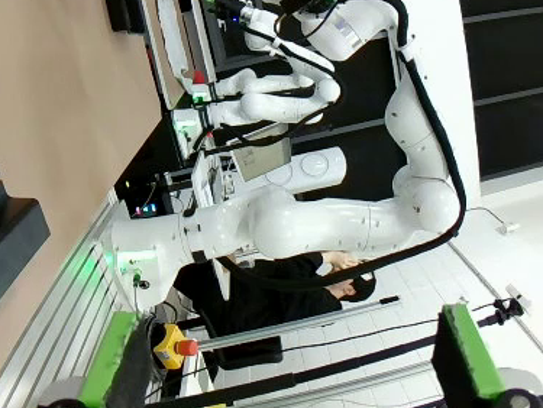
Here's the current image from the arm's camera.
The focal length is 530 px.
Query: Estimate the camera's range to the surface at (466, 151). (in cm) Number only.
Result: 518.7
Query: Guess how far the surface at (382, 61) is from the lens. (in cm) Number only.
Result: 515.4
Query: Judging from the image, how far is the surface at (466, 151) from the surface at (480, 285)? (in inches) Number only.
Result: 64.3
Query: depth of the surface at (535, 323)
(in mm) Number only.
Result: 3522
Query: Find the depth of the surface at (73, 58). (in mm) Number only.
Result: 620
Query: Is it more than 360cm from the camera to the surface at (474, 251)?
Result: Yes
